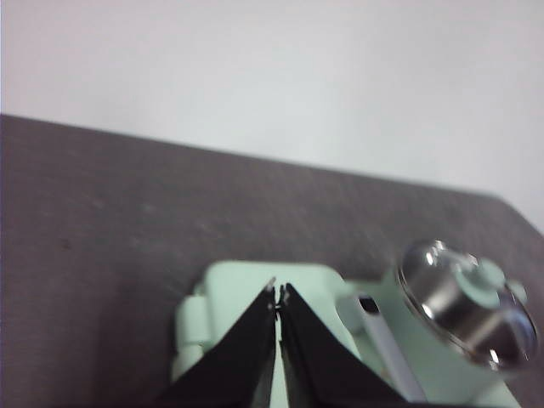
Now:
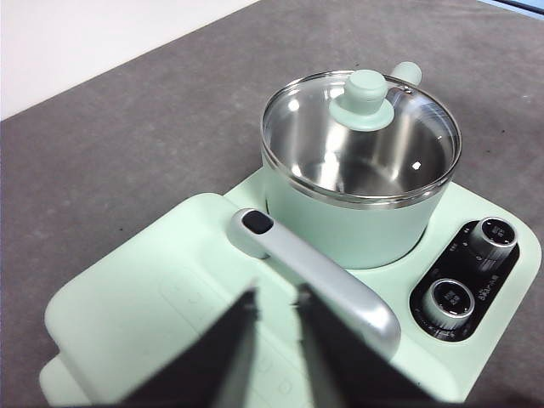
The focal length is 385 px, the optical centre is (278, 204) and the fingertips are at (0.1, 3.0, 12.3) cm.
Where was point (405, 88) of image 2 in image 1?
[513, 299]
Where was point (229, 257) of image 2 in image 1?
[330, 316]
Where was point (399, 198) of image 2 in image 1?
[473, 355]
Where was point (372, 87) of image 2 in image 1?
[494, 277]
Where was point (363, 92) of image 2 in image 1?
[486, 276]
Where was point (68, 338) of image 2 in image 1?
[217, 294]
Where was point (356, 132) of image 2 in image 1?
[465, 297]
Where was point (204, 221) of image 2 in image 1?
[324, 284]
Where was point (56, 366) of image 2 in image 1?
[199, 304]
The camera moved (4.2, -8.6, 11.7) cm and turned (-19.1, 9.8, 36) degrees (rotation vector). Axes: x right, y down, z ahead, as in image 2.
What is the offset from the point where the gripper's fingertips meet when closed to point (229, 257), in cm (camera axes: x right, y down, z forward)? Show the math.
Same point in image 1: (330, 316)
Lens distortion: small
With the camera's turn undone = (330, 316) rotated by (19.1, -9.8, -36) degrees = (282, 162)
Shift in y = 162 − 257 = -95 px
Pixels from centre = 162 − 204 = -42 px
Depth = (focal length × move down − pixels from centre × move ahead) ÷ shift = (385 × (-8.6) − (-42) × 11.7) ÷ (-95) = (-3311 − (-491.4)) ÷ (-95) = -2819.6 ÷ (-95) = 29.7 cm
Right of the camera = (x − centre x) × depth ÷ focal length = (229 − 278) × 29.7 ÷ 385 = -3.8 cm
Down from the camera = (y − centre y) × depth ÷ focal length = (257 − 204) × 29.7 ÷ 385 = 4.1 cm
Offset = (right, down, depth) − fingertips = (-3.8, 4.1, 29.7) − (0.1, 3.0, 12.3) = (-3.9, 1.1, 17.4) cm
Between the fingers? no
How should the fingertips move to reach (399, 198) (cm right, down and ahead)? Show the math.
Same point in image 1: (473, 355)
Lens distortion: small
With the camera's turn undone = (473, 355) rotated by (19.1, -9.8, -36) degrees = (405, 113)
Shift in y = 113 − 198 = -85 px
Pixels from centre = 113 − 204 = -91 px
Depth = (focal length × move down − pixels from centre × move ahead) ÷ shift = (385 × (-8.6) − (-91) × 11.7) ÷ (-85) = (-3311 − (-1064.7)) ÷ (-85) = -2246.3 ÷ (-85) = 26.4 cm
Right of the camera = (x − centre x) × depth ÷ focal length = (399 − 278) × 26.4 ÷ 385 = 8.3 cm
Down from the camera = (y − centre y) × depth ÷ focal length = (198 − 204) × 26.4 ÷ 385 = -0.4 cm
Offset = (right, down, depth) − fingertips = (8.3, -0.4, 26.4) − (0.1, 3.0, 12.3) = (8.2, -3.4, 14.1) cm
Between the fingers? no
